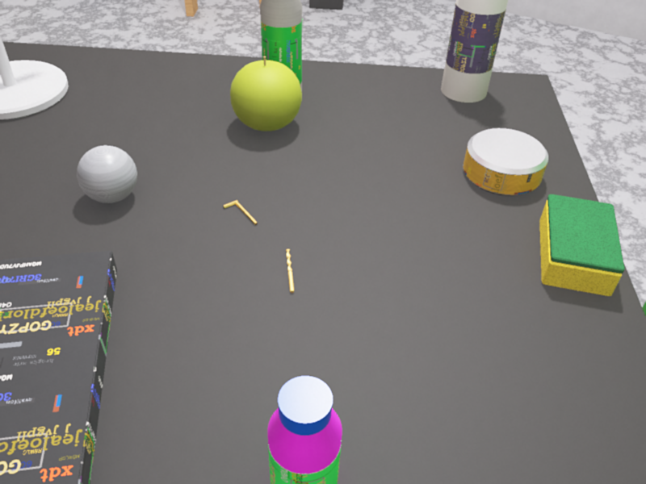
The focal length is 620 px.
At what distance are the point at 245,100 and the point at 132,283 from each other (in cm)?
25.3

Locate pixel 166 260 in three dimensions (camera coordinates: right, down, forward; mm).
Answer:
(-144, 17, 569)

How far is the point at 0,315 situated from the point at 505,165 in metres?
0.485

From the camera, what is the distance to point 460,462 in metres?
0.429

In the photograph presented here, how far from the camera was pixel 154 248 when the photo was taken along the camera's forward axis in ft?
1.905

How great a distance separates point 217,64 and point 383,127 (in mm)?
265

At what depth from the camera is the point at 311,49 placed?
283.7 cm

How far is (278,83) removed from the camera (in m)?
0.683

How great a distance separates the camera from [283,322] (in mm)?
518

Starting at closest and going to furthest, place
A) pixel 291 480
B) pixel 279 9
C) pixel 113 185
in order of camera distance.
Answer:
1. pixel 291 480
2. pixel 113 185
3. pixel 279 9

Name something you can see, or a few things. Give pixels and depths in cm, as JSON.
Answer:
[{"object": "ball", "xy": [106, 174], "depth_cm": 58.9}, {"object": "bottle", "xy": [304, 435], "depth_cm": 33.9}, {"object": "can", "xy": [505, 161], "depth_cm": 64.0}, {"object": "sponge", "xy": [580, 245], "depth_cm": 54.7}]

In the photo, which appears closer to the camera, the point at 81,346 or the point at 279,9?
the point at 81,346

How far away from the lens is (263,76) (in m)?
0.682

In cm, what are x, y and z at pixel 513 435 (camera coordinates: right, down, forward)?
(13.8, 14.0, 44.6)

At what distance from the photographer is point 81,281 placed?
51.3 cm

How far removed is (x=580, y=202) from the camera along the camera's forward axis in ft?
1.943

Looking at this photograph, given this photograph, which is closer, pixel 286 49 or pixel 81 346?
pixel 81 346

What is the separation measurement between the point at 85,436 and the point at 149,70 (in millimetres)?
565
